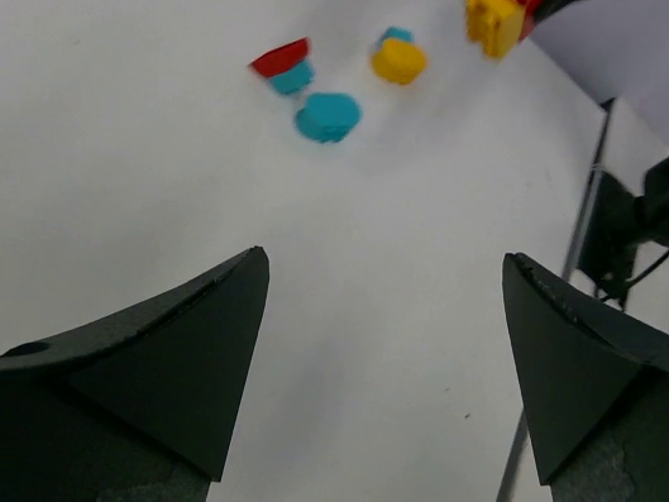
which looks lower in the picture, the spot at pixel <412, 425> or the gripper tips In the picture, the spot at pixel <412, 425> appears lower than the gripper tips.
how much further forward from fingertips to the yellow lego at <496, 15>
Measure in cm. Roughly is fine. Still 19cm.
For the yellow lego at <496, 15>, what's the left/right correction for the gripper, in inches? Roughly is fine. Estimate: 2in to the right.
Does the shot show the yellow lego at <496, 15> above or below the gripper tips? The yellow lego at <496, 15> appears above the gripper tips in the shot.
